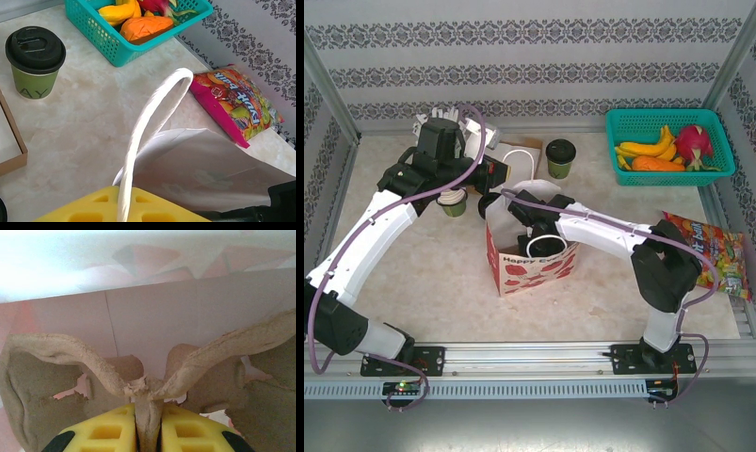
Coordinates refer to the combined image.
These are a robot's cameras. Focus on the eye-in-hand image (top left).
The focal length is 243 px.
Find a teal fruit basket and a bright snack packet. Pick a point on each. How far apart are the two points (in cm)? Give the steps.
Teal fruit basket: at (102, 32), depth ≈ 50.4 cm
Bright snack packet: at (235, 103), depth ≈ 55.0 cm
Difference in the image plane ≈ 33.3 cm
Depth difference = 55.0 - 50.4 = 4.6 cm
Distance = sqrt(difference in the image plane^2 + depth difference^2) = sqrt(33.3^2 + 4.6^2) = 33.6 cm
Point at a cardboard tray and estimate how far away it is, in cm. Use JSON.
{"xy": [12, 123], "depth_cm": 37.2}
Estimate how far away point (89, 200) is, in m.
0.079
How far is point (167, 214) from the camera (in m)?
0.072
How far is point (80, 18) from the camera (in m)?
0.538
